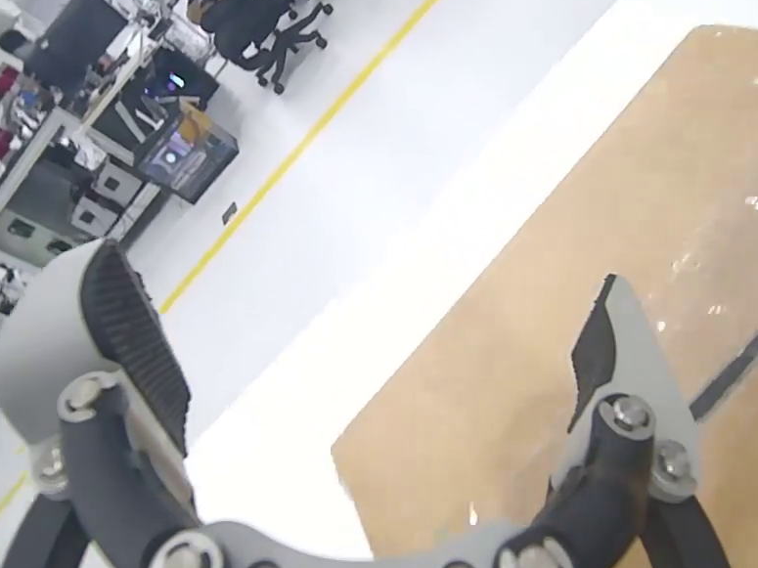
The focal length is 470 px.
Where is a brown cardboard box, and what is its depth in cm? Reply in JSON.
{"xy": [752, 152], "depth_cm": 19.1}
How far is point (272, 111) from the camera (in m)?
2.815
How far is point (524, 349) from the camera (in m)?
0.227
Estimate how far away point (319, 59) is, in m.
2.741
